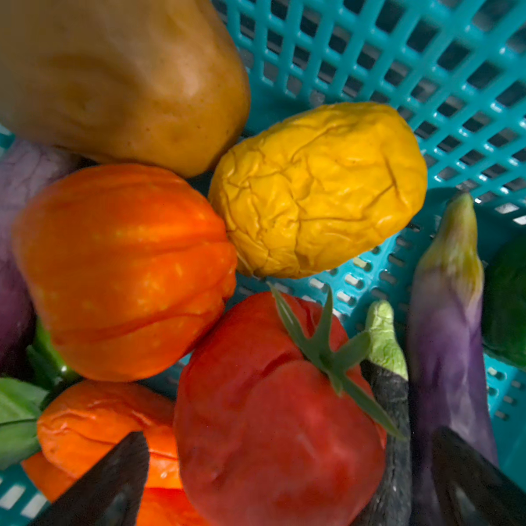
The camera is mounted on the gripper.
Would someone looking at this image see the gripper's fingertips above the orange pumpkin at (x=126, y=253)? No
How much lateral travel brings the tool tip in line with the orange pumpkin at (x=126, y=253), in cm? Left: 4.1cm
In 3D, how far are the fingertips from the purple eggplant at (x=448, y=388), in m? 0.071m
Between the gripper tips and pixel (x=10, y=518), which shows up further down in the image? Pixel (x=10, y=518)
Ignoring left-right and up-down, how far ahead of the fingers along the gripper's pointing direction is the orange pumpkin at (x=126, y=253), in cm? 1.1cm
